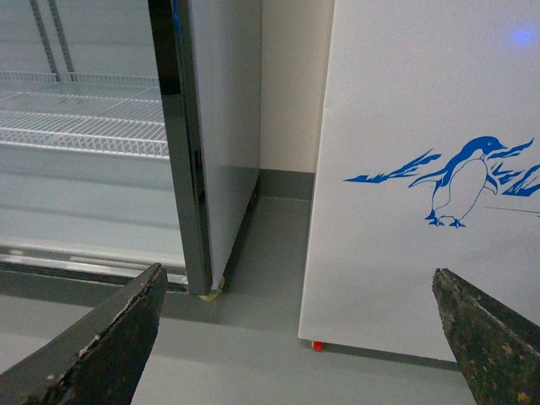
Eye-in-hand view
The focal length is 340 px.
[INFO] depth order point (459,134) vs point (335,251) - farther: point (335,251)
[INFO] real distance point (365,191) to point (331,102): 124 millimetres
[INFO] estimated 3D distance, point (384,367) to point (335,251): 306 millimetres
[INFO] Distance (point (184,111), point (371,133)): 233 millimetres
